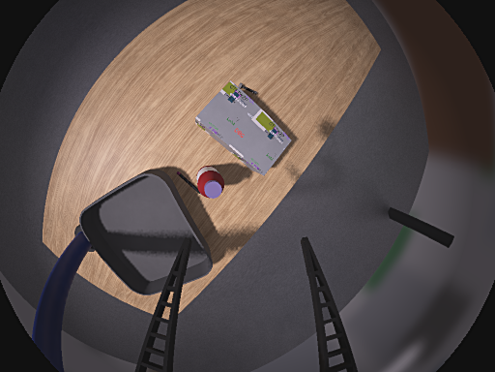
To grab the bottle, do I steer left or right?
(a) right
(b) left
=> b
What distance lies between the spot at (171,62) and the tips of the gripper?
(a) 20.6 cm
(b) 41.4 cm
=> b
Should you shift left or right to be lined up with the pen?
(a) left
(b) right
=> a
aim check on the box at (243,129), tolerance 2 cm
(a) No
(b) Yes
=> b
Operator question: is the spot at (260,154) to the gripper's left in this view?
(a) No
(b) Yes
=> a
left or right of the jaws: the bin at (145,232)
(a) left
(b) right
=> a
